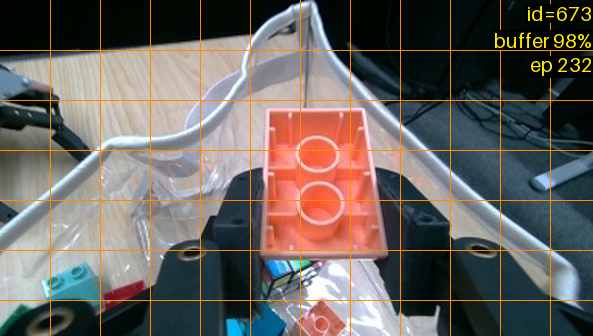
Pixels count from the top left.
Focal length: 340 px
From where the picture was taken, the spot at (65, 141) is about 1.1 feet away.
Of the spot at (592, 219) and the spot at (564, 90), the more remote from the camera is the spot at (564, 90).
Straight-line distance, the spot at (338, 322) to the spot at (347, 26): 4.5 feet.
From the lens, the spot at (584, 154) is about 5.2 feet away.
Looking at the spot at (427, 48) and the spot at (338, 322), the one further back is the spot at (427, 48).
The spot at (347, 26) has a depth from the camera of 4.7 feet.
